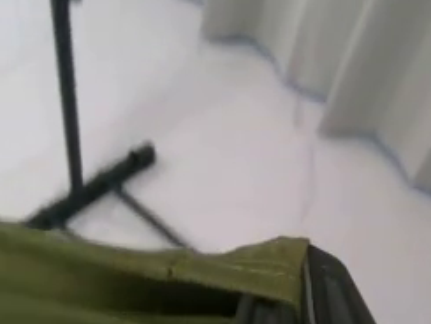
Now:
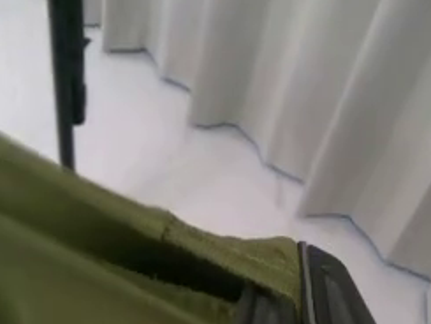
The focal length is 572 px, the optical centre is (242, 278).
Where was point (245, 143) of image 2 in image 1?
[262, 59]
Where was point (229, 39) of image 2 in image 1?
out of view
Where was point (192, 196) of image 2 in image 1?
[205, 114]
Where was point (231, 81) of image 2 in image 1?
out of view
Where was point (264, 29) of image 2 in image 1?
out of view
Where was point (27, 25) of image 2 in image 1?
out of view
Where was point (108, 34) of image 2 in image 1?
out of view
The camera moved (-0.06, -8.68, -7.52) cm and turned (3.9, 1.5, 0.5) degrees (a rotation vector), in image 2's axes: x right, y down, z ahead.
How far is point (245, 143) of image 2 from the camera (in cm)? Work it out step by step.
In image 1: (262, 59)
Lens distortion: small
Corrected for the turn = (262, 59) rotated by (-3.9, -1.5, -0.5) degrees = (245, 103)
Parallax in y = 103 − 143 = -40 px
Pixels from centre = 103 − 278 = -175 px
Depth = (focal length × move down − pixels from centre × move ahead) ÷ parallax = (572 × (-8.68) − (-175) × (-7.52)) ÷ (-40) = (-4964.96 − 1316) ÷ (-40) = -6280.96 ÷ (-40) = 157.0 cm
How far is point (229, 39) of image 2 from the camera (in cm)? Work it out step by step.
In image 1: out of view, so can't triangulate
Estimated depth ≈ 137.3 cm
